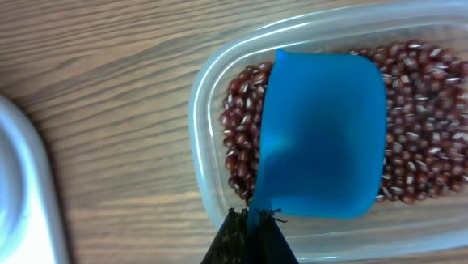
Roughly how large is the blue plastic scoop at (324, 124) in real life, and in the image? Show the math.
True span ≈ 8.2 cm
Edges: (312, 216), (334, 55)
Apparent span = √((334 - 312)² + (216 - 55)²) = 162 px
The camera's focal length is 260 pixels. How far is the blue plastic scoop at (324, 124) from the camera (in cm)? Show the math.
Distance from the camera = focal length · true span / apparent span = 260 · 8.2 / 162 = 13.2 cm
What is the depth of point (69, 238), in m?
0.225
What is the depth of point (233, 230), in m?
0.076
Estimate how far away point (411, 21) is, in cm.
17.9
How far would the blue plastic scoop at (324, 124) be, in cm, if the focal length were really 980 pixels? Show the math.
Distance from the camera = focal length · true span / apparent span = 980 · 8.2 / 162 = 49.6 cm
